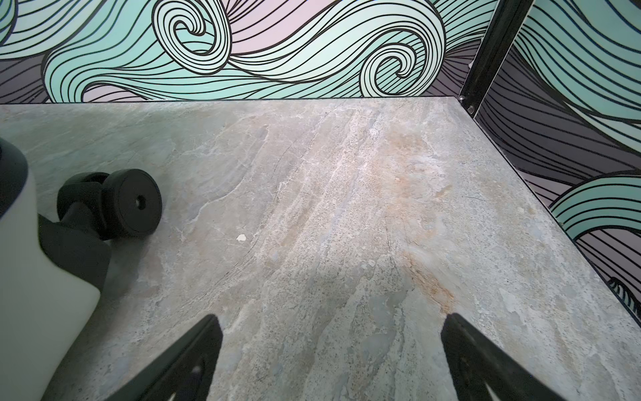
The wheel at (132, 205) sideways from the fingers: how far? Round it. Lining my fingers up with the wheel at (132, 205) takes a sideways move of 0.16 m to the left.
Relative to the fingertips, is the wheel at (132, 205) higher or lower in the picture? The wheel at (132, 205) is higher in the picture.
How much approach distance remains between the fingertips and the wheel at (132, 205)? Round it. In the pointing direction, the distance still to close between the jaws and the wheel at (132, 205) is 0.10 m.
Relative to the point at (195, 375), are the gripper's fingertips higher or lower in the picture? The gripper's fingertips are higher in the picture.
